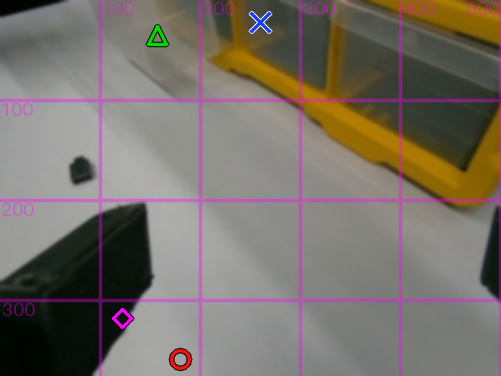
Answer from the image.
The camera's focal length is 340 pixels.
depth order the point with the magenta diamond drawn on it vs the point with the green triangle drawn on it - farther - the point with the green triangle drawn on it
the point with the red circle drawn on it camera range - 0.180 m
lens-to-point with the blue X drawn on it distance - 0.299 m
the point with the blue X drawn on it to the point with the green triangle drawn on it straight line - 0.089 m
